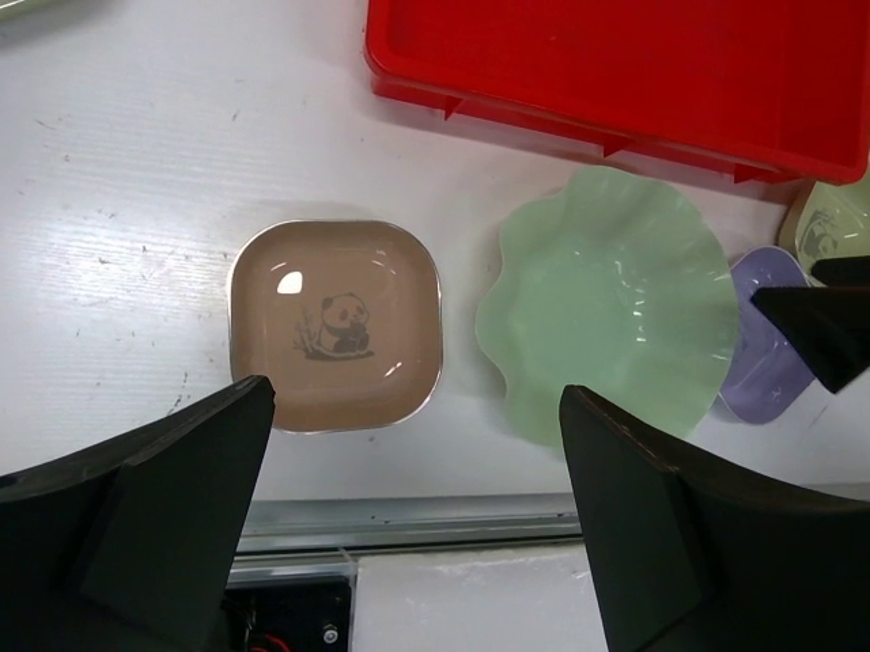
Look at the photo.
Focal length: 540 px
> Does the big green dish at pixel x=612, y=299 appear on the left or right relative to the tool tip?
Right!
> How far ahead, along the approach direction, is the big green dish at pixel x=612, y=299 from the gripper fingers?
24cm.
